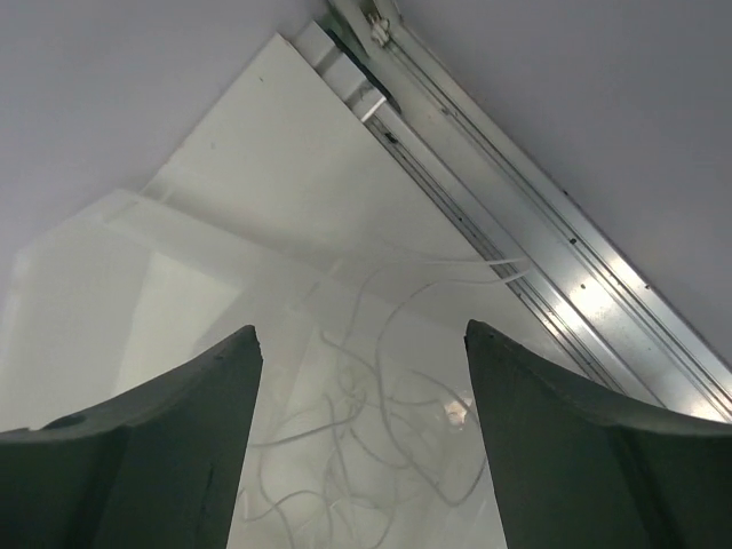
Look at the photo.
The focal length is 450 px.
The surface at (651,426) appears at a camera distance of 6.6 cm.
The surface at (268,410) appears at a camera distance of 25.4 cm.
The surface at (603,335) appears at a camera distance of 22.5 cm.
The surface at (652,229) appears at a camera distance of 20.9 cm.
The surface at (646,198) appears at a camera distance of 20.7 cm.
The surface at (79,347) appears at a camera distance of 26.1 cm.
